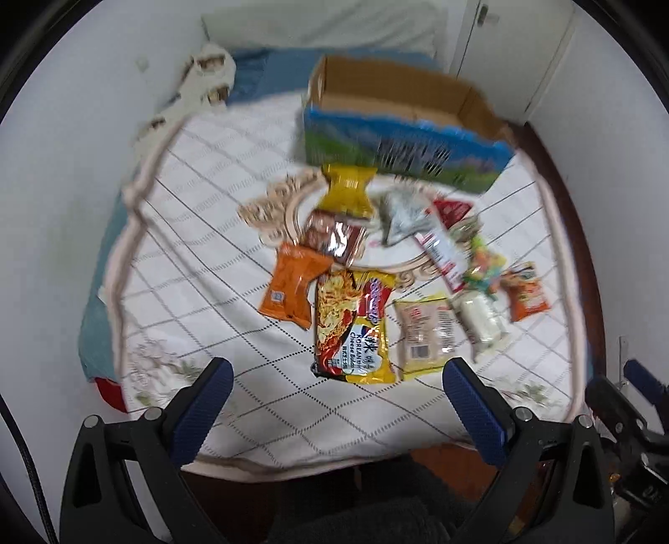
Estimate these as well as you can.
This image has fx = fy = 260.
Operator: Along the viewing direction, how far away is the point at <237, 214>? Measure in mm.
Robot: About 338 mm.
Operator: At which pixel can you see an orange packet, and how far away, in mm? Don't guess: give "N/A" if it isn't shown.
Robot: <293, 287>, 326 mm
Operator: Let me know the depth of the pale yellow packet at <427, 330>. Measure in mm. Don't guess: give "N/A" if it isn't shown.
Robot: Estimated at 332 mm.
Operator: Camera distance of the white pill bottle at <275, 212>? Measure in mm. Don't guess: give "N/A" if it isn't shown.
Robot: N/A
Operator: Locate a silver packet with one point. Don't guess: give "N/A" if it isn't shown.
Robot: <402, 216>
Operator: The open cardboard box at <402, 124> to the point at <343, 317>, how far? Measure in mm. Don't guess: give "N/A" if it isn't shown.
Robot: About 261 mm, straight-line.
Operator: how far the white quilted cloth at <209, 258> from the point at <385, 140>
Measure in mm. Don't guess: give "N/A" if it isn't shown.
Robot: Looks like 290 mm.
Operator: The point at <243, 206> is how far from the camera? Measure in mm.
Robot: That's 341 mm.
